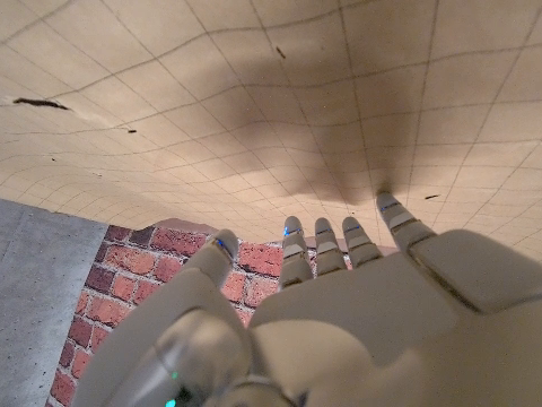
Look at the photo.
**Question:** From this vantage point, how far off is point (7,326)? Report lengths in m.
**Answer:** around 0.718m

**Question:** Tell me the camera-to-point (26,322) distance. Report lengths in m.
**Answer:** around 0.749m

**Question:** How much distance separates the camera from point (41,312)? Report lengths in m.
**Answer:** around 0.777m

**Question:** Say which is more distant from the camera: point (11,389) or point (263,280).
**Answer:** point (11,389)

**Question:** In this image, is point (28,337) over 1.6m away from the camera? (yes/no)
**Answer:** no

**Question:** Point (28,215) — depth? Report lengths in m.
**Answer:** around 0.755m

